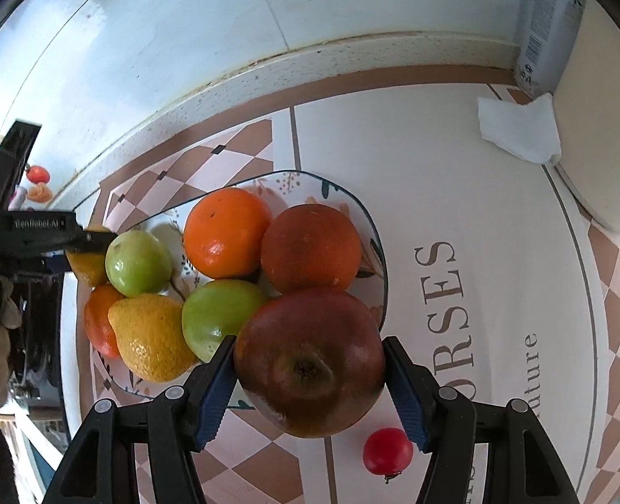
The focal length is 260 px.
Determine whether the surface at (x=504, y=153) is positioned farther from the camera than the surface at (x=327, y=299). True or false? -> True
Determine whether the surface at (x=416, y=111) is positioned farther from the camera than the surface at (x=167, y=115). True or false? -> False
Determine whether the surface at (x=128, y=165) is positioned farther from the camera than the surface at (x=244, y=120). True or false? -> True
For this image, determine the depth of the surface at (x=160, y=246). -> About 18.4 centimeters
Roughly how far is the surface at (x=160, y=246) from the surface at (x=128, y=165) in the actual scene? -> About 23.0 centimeters
